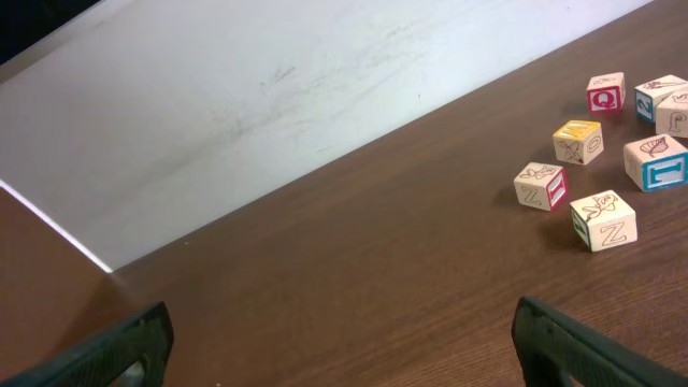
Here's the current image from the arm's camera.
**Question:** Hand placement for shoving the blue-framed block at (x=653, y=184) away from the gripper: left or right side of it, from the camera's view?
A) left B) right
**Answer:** A

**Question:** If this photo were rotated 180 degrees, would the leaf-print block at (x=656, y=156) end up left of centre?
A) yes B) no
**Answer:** A

